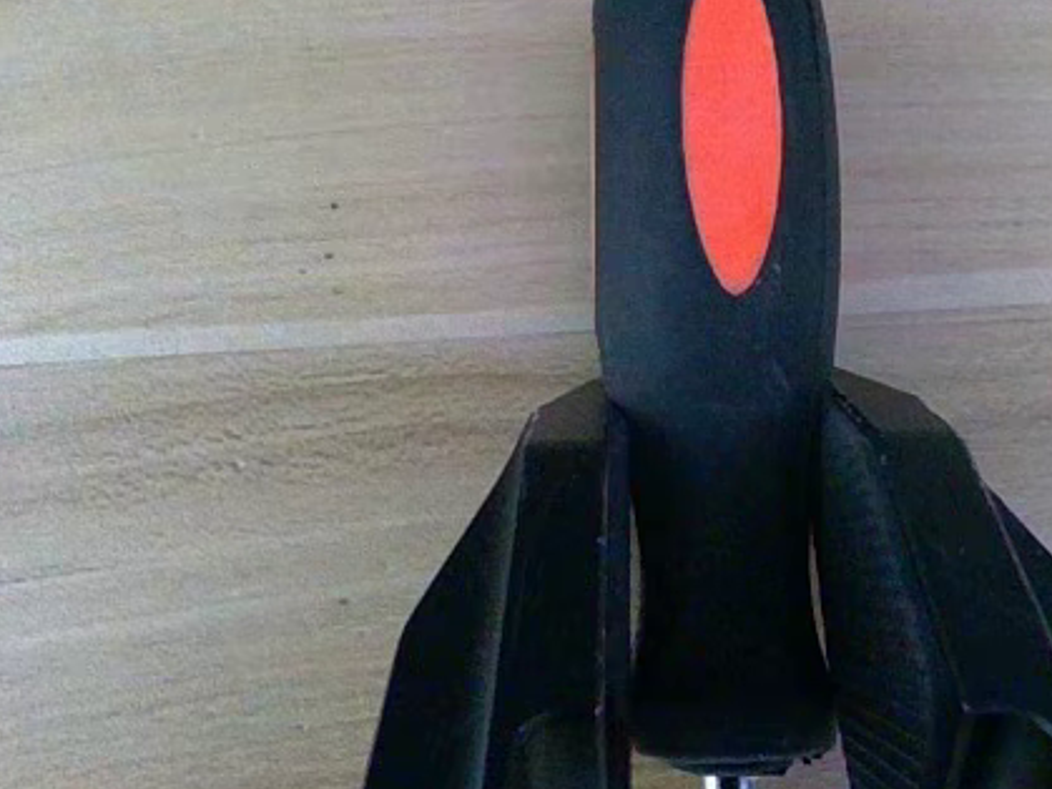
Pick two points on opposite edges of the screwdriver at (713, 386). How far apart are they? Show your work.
Actual size ≈ 2.0 cm
Endpoints: (607, 387), (828, 385)
Size in the image = √((828 − 607)² + (387 − 385)²) = 221 px
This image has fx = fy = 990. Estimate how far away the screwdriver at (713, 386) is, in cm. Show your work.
Depth = focal length × actual size / size in the image = 990 × 2.0 / 221 = 9.0 cm
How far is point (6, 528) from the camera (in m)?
0.108
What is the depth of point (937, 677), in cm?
6.2
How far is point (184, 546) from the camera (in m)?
0.107
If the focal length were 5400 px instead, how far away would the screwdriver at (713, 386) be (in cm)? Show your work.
Depth = focal length × actual size / size in the image = 5400 × 2.0 / 221 = 48.9 cm
